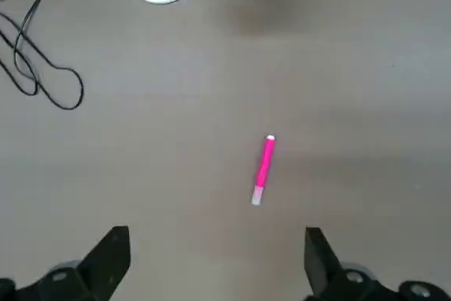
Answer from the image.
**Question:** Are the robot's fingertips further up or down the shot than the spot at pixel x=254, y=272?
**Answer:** up

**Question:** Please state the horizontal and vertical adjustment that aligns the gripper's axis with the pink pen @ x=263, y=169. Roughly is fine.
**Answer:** right 5 centimetres / down 6 centimetres

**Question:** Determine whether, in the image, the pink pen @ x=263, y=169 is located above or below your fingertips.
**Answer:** above

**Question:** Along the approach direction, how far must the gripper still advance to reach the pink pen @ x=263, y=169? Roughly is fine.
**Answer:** 39 centimetres

